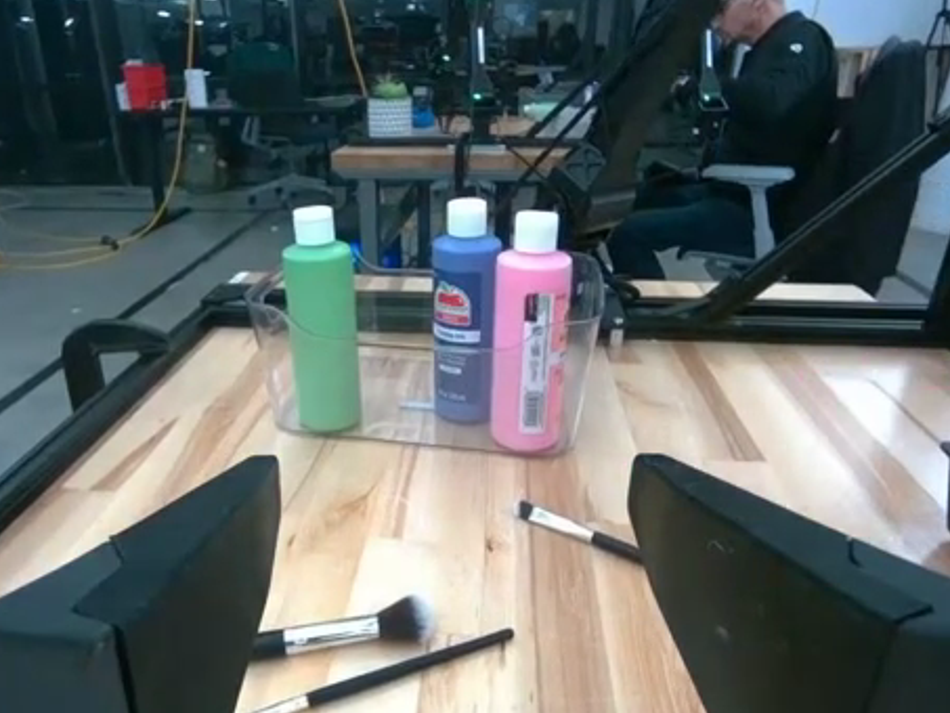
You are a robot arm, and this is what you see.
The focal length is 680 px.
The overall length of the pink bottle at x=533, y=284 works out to 16.6 cm.
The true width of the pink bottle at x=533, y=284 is 4.6 cm.
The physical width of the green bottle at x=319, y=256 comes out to 4.6 cm.
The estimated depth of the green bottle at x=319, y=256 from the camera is 46.1 cm.
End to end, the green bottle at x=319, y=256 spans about 16.6 cm.
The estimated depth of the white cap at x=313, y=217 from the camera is 46.2 cm.
